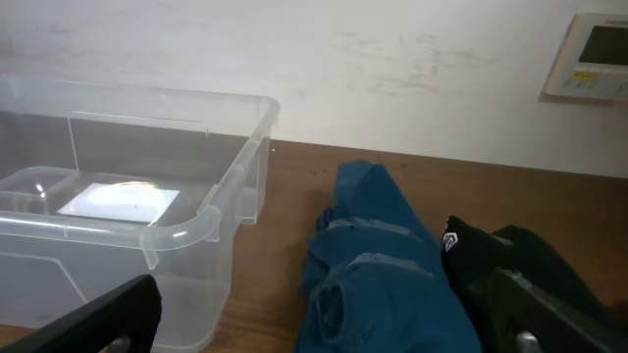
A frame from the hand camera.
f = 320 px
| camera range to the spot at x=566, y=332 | 0.062 metres |
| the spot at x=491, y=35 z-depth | 0.513 metres |
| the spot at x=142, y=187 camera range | 0.446 metres |
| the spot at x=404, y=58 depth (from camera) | 0.544 metres |
